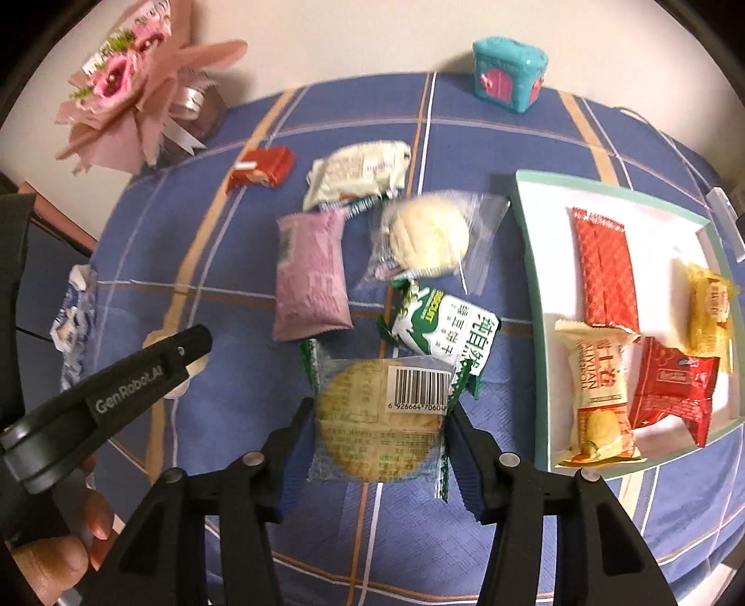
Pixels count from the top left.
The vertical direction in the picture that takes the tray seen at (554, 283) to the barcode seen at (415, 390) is down.
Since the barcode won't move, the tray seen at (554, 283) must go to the left in the image to meet it.
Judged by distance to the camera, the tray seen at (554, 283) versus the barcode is farther.
